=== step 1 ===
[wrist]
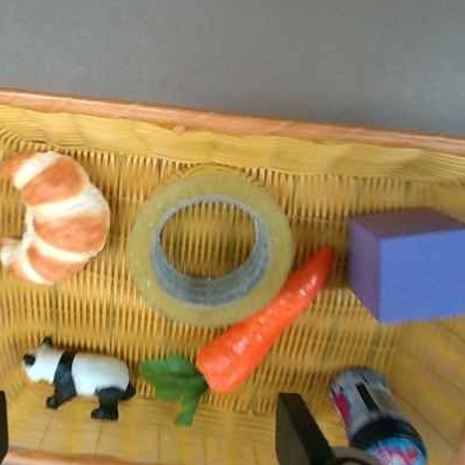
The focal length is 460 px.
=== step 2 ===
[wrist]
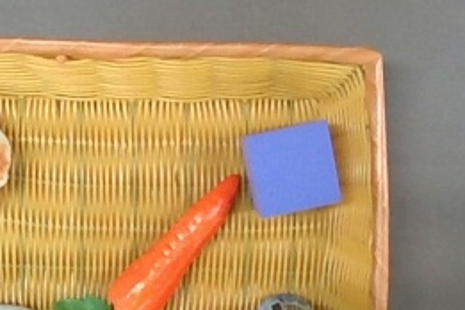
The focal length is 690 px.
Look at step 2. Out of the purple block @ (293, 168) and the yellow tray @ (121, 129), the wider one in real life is the yellow tray.
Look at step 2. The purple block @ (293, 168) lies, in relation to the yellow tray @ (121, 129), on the right side of it in the image.
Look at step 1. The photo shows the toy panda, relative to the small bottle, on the left.
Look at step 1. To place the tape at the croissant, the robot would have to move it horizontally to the left in the image.
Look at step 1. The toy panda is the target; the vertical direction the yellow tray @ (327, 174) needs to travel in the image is down.
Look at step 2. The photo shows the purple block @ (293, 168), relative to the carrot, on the right.
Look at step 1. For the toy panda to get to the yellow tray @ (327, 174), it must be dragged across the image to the right.
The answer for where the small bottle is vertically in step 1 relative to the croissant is down.
